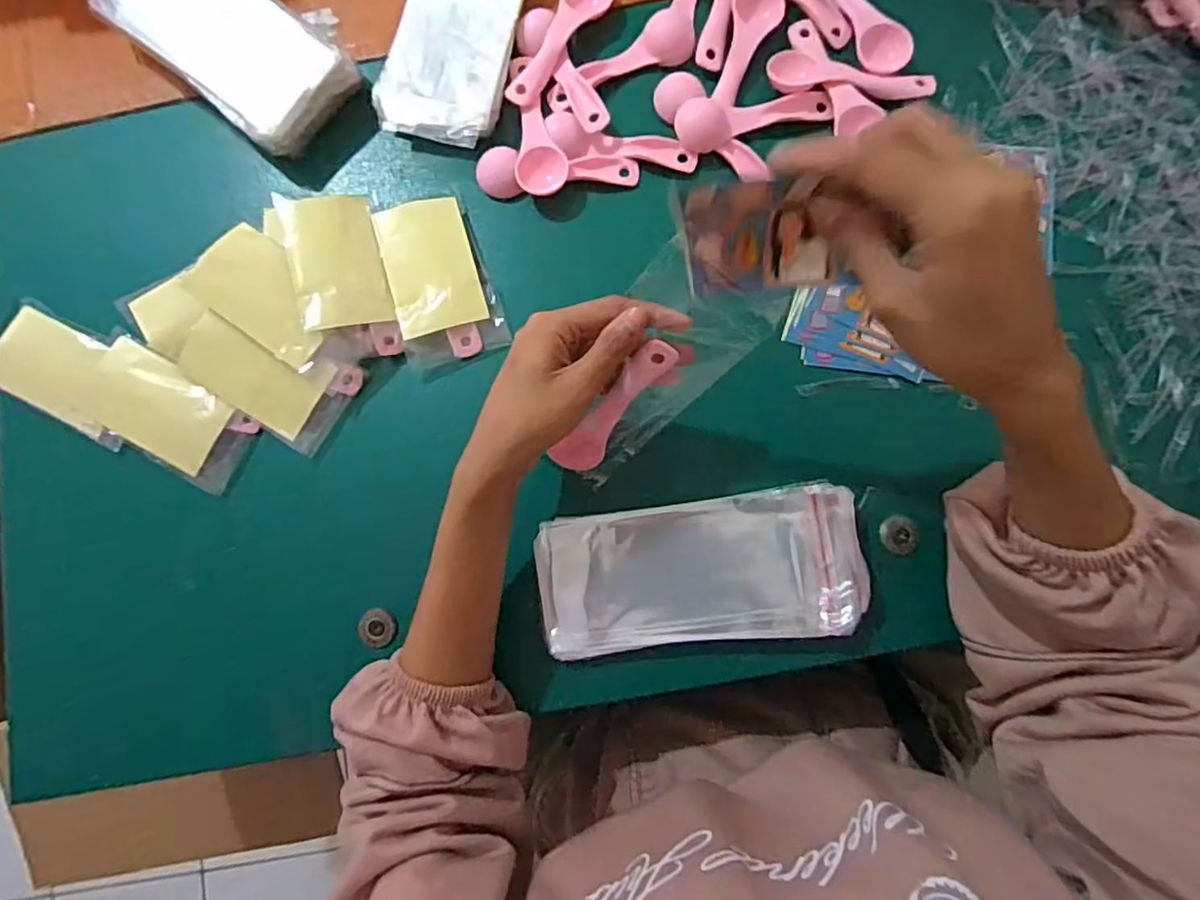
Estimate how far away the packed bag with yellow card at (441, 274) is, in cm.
42.9
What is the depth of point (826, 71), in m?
0.42
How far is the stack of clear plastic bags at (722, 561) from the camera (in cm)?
37.7
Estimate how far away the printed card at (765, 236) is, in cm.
27.9
